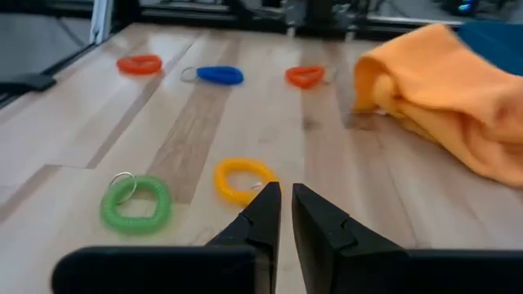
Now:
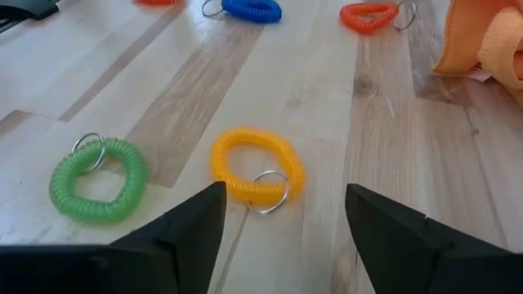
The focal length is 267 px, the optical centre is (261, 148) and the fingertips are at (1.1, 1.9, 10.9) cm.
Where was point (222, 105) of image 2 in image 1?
[213, 145]
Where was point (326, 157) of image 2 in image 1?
[292, 172]
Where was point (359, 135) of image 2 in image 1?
[311, 156]
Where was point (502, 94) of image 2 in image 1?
[394, 122]
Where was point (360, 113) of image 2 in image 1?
[309, 142]
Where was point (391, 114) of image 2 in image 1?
[330, 141]
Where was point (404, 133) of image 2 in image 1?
[339, 152]
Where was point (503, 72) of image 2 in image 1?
[389, 109]
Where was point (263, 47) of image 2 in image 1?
[234, 102]
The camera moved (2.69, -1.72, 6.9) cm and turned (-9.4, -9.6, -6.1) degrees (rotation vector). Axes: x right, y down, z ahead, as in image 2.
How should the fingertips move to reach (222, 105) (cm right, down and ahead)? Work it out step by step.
Match in image 1: (213, 145)
Lens distortion: small
With the camera's turn undone = (213, 145) rotated by (9.4, 9.6, 6.1) degrees = (261, 98)
Shift in x = 261 - 222 = 39 px
Pixels from centre = 261 - 261 = 0 px
Depth = (focal length × move right - pixels from centre × move ahead) / shift = (267 × 2.69 - 0 × 6.9) / 39 = (718.23 - 0) / 39 = 718.23 / 39 = 18.4 cm
Right of the camera = (x - centre x) × depth / focal length = (222 - 261) × 18.4 / 267 = -2.7 cm
Down from the camera = (y - centre y) × depth / focal length = (105 - 148) × 18.4 / 267 = -3.0 cm
From the fingertips = (right, down, depth) - fingertips = (-2.7, -3.0, 18.4) - (1.1, 1.9, 10.9) = (-3.8, -4.9, 7.5) cm
Between the fingers? no
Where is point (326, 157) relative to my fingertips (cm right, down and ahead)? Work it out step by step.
Match in image 1: (292, 172)
Lens distortion: small
With the camera's turn undone = (292, 172) rotated by (9.4, 9.6, 6.1) degrees = (338, 134)
Shift in y = 134 - 157 = -23 px
Pixels from centre = 134 - 148 = -14 px
Depth = (focal length × move down - pixels from centre × move ahead) / shift = (267 × (-1.72) - (-14) × 6.9) / (-23) = (-459.24 - (-96.6)) / (-23) = -362.64 / (-23) = 15.8 cm
Right of the camera = (x - centre x) × depth / focal length = (326 - 261) × 15.8 / 267 = 3.8 cm
Down from the camera = (y - centre y) × depth / focal length = (157 - 148) × 15.8 / 267 = 0.5 cm
From the fingertips = (right, down, depth) - fingertips = (3.8, 0.5, 15.8) - (1.1, 1.9, 10.9) = (2.7, -1.4, 4.9) cm
Between the fingers? no
